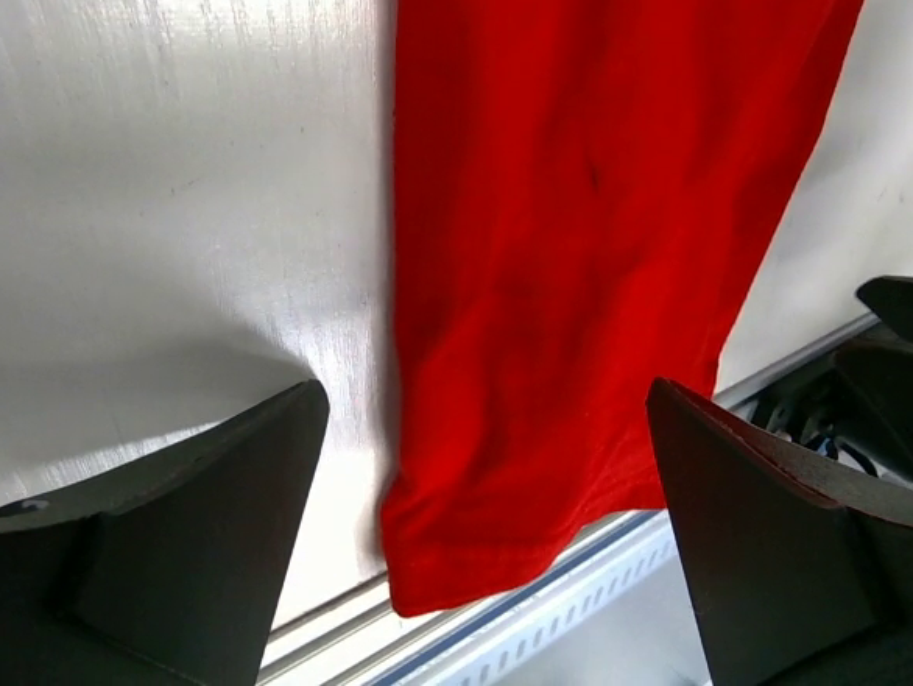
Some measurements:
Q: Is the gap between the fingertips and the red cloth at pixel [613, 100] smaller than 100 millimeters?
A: Yes
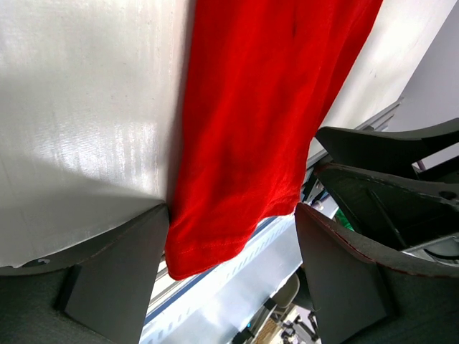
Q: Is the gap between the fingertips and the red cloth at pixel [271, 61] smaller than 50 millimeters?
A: No
